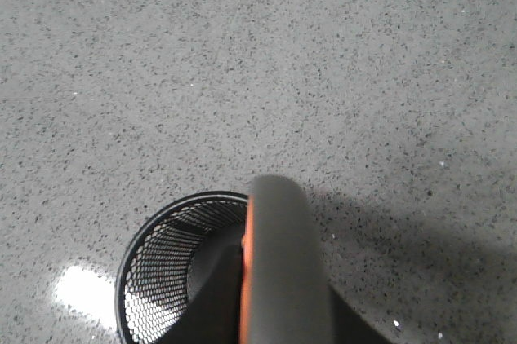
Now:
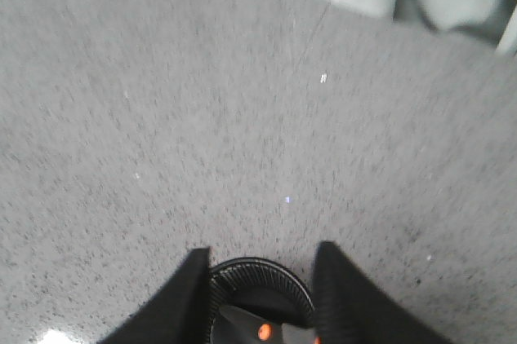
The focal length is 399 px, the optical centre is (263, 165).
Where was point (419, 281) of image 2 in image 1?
[430, 192]
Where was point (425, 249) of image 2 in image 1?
[438, 152]
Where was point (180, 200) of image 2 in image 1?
[130, 119]
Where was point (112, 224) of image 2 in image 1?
[49, 154]
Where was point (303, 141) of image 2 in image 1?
[280, 32]
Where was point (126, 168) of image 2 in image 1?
[60, 84]
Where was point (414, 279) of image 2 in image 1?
[424, 190]
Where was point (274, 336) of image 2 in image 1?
moved
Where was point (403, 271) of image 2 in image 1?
[410, 182]
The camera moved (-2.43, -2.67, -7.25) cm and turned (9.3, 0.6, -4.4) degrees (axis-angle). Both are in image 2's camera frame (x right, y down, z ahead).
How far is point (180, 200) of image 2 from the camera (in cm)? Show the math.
Same point in image 1: (130, 119)
Lens distortion: small
Corrected for the turn = (130, 119) rotated by (-9.3, -0.6, 4.4) degrees = (128, 174)
Shift in x = 128 − 180 = -52 px
Pixels from centre = 128 − 263 = -135 px
Depth = (focal length × move right − pixels from centre × move ahead) / shift = (399 × (-2.43) − (-135) × (-7.25)) / (-52) = (-969.57 − 978.75) / (-52) = -1948.32 / (-52) = 37.5 cm
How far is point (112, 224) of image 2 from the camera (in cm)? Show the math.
Same point in image 1: (49, 154)
Lens distortion: small
Corrected for the turn = (49, 154) rotated by (-9.3, -0.6, 4.4) degrees = (41, 202)
Shift in x = 41 − 112 = -71 px
Pixels from centre = 41 − 263 = -222 px
Depth = (focal length × move right − pixels from centre × move ahead) / shift = (399 × (-2.43) − (-222) × (-7.25)) / (-71) = (-969.57 − 1609.5) / (-71) = -2579.07 / (-71) = 36.3 cm
